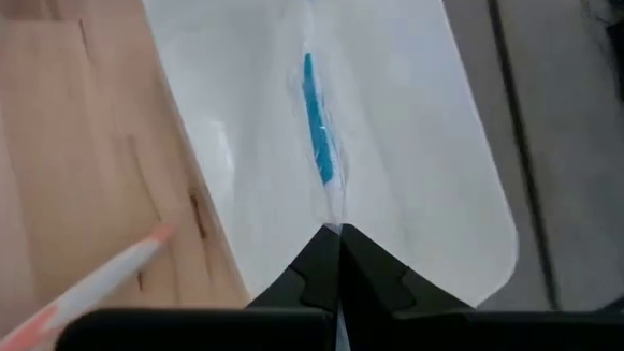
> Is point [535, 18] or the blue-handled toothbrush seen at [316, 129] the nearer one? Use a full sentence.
Weighing point [535, 18] against the blue-handled toothbrush seen at [316, 129] for camera distance, the nearer is the blue-handled toothbrush seen at [316, 129].
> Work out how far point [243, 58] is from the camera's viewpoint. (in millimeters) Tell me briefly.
In this image, the depth of point [243, 58] is roughly 212mm.
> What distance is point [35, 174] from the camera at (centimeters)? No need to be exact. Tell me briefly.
In this image, the depth of point [35, 174] is roughly 17cm.
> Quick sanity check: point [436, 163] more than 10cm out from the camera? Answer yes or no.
Yes.
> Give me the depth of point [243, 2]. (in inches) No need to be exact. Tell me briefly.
From the lens, point [243, 2] is about 8in away.
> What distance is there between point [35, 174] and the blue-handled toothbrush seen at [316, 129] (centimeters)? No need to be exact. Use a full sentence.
The blue-handled toothbrush seen at [316, 129] lies at a distance from point [35, 174] of about 15cm.
